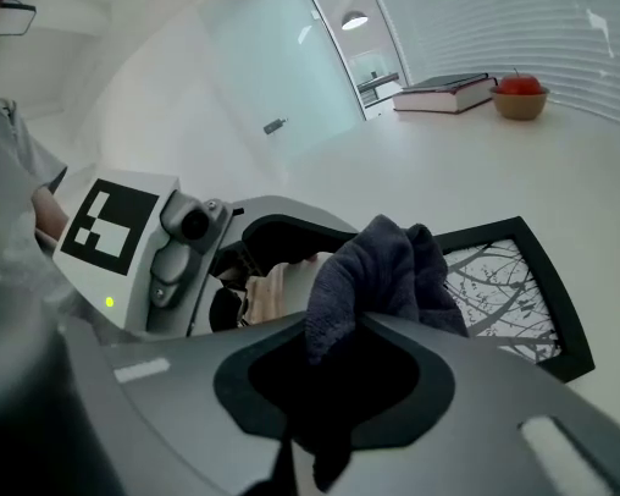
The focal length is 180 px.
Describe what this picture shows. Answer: A gripper is over a white table with a dark bluish cloth at its opening, a black-framed picture of bare branches beside it, and books and a bowl of fruit farther back.
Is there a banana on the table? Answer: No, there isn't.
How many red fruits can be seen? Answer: There is one red fruit.
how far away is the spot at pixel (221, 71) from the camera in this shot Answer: 1.148 m
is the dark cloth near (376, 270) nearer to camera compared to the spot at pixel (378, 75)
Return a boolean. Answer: true
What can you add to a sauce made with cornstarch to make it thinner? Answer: A little water or stock.
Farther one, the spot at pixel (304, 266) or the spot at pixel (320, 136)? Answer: the spot at pixel (320, 136)
